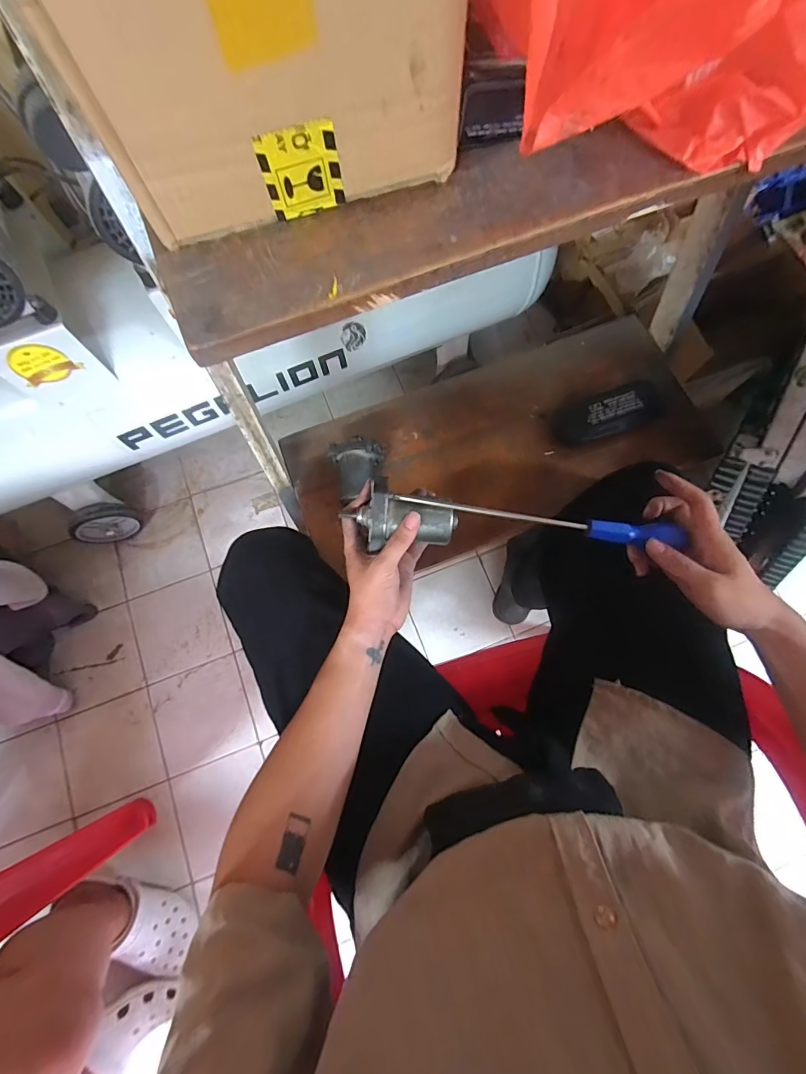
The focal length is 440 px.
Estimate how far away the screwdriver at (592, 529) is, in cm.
43.8
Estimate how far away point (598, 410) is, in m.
0.636
